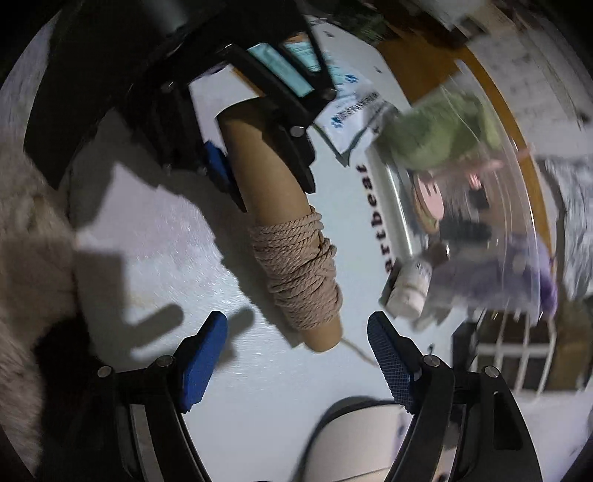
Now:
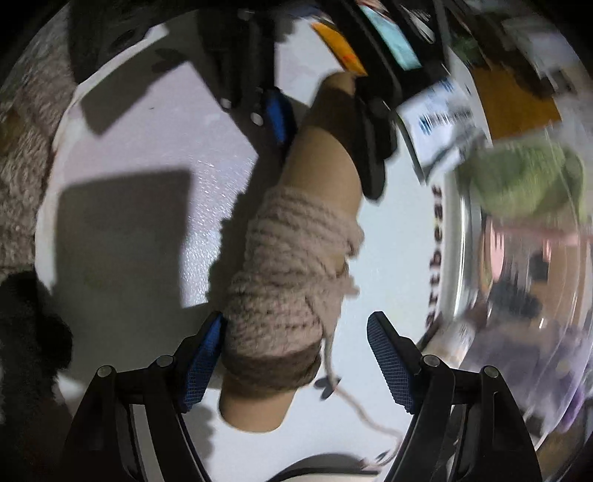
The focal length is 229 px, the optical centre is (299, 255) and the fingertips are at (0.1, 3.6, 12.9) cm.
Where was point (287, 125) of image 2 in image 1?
[225, 166]
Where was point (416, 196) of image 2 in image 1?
[345, 178]
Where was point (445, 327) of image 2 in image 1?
[404, 267]
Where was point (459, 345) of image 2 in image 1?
[419, 275]
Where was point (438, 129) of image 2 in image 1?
[349, 119]
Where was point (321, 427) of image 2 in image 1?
[335, 373]
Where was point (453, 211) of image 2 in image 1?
[380, 177]
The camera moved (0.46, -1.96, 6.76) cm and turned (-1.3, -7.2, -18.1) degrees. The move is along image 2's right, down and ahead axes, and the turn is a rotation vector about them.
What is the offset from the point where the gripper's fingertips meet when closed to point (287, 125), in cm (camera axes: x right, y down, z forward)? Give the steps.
In image 1: (225, 166)
Lens distortion: too large to triangulate
Depth ≈ 11.7 cm
Right of the camera ≈ -0.7 cm
Down from the camera ≈ -7.5 cm
Offset = (right, down, depth) - fingertips = (-0.7, -7.5, 11.7) - (0.1, 3.6, 12.9) = (-0.8, -11.1, -1.2) cm
Between the fingers? no
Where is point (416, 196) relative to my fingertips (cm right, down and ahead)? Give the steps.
In image 1: (345, 178)
Lens distortion: too large to triangulate
Depth ≈ 20.7 cm
Right of the camera ≈ 12.0 cm
Down from the camera ≈ -6.0 cm
Offset = (right, down, depth) - fingertips = (12.0, -6.0, 20.7) - (0.1, 3.6, 12.9) = (11.9, -9.6, 7.8) cm
Between the fingers? no
